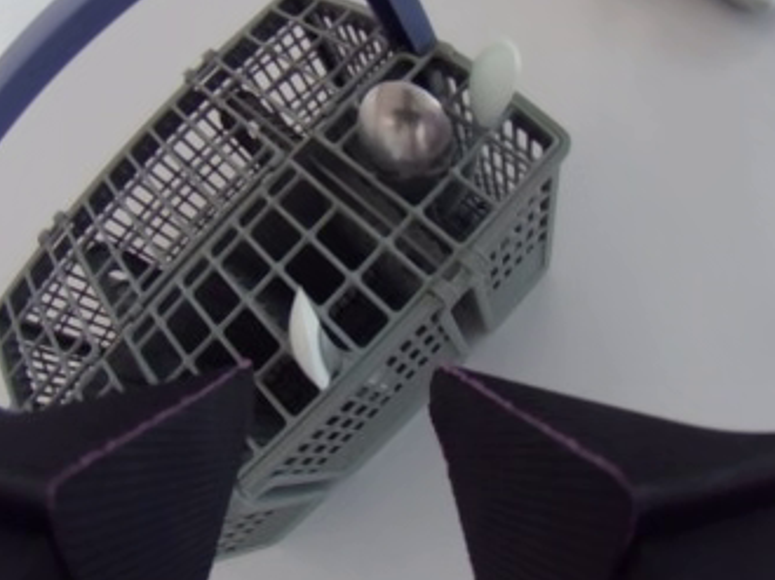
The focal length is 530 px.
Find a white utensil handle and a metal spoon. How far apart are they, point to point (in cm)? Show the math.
White utensil handle: at (313, 344), depth ~ 13.5 cm
Metal spoon: at (407, 125), depth ~ 14.9 cm
Gap in the image plane ~ 6.5 cm
Depth gap = 14.9 - 13.5 = 1.4 cm
Straight-line distance = sqrt(gap in the image plane**2 + depth gap**2) = sqrt(6.5**2 + 1.4**2) = 6.6 cm
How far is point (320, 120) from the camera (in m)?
0.19
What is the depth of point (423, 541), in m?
0.23
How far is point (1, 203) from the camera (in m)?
0.45
